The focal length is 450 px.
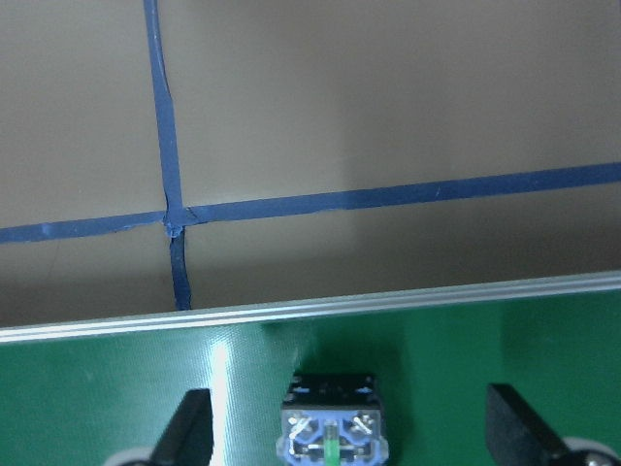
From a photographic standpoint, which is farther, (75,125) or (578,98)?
(75,125)

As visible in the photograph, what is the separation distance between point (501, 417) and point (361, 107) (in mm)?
163

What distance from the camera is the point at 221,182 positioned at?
24.9cm

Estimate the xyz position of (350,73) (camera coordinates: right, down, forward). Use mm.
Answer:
(20, -84, 237)

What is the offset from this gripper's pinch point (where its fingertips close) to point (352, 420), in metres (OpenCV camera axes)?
(0.003, 0.011, 0.006)

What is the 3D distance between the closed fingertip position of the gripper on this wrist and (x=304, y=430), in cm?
2.4

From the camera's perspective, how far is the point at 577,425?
16.6cm

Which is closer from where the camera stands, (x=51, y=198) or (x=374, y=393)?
(x=374, y=393)

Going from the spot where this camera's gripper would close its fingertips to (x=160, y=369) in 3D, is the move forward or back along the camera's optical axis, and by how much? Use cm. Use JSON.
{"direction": "forward", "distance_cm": 2.5}

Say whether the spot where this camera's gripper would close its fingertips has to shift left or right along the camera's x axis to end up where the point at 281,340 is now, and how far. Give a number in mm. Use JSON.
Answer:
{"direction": "left", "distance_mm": 24}

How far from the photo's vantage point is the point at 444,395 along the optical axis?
172 mm

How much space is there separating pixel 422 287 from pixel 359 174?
0.069m

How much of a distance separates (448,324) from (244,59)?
0.563 ft

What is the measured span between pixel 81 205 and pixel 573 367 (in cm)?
25.6

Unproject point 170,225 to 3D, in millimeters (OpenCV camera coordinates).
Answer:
(-80, -4, 253)

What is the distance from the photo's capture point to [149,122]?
251 millimetres

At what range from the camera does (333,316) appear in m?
0.175

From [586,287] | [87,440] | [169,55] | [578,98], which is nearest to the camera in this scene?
[586,287]

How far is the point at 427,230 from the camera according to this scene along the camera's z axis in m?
0.238

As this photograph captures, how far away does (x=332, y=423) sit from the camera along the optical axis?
0.548 ft

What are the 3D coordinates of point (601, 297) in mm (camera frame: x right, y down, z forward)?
(104, 23, 163)

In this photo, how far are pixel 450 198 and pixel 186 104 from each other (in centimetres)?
15.1

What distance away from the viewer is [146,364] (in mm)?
186

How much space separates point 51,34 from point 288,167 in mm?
155

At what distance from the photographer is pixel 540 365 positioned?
16.7 centimetres

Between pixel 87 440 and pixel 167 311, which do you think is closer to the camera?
pixel 87 440

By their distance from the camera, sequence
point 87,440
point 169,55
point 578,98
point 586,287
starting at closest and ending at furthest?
point 586,287
point 87,440
point 578,98
point 169,55
